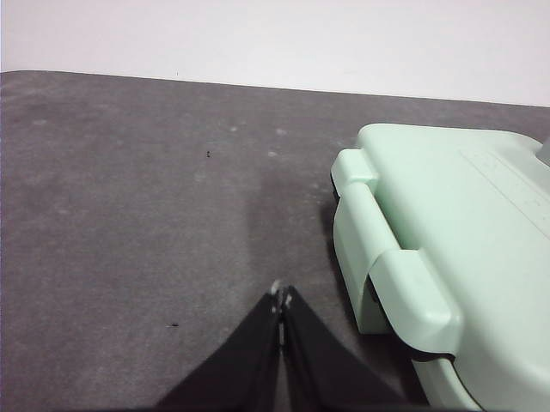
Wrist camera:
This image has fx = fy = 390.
Prompt: What's the straight distance from the surface at (507, 305) over to the surface at (235, 390)? (in millimetres)
Response: roughly 143mm

Prompt: Depth reading at the surface at (35, 173)? (in millimetres)
Response: Around 374mm.

Prompt: Answer this for the image: the surface at (242, 43) closer to the camera than the surface at (507, 305)? (Y/N)
Response: N.

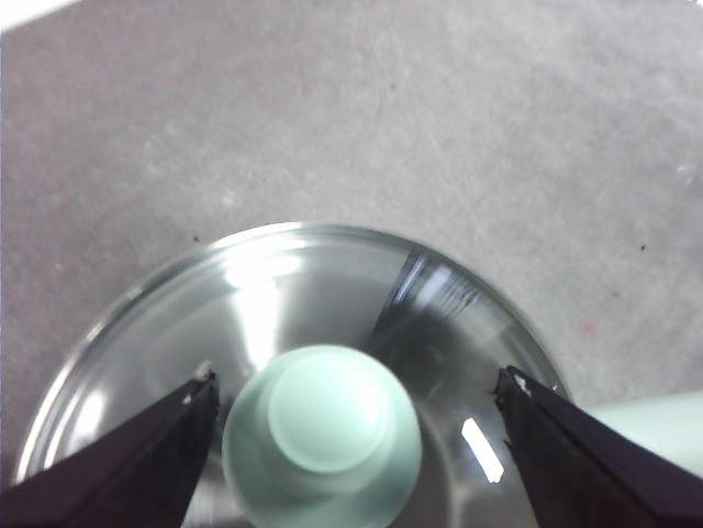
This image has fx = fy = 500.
Prompt: What's the straight distance from the surface at (59, 464) over to the surface at (349, 399)? (in millimetres)
Response: roughly 55mm

Prompt: Depth reading at the surface at (461, 416)? (in millimetres)
Response: Around 191mm.

Prompt: Answer this for the image: the surface at (420, 174) closer to the camera than the surface at (349, 399)? (Y/N)
Response: N.

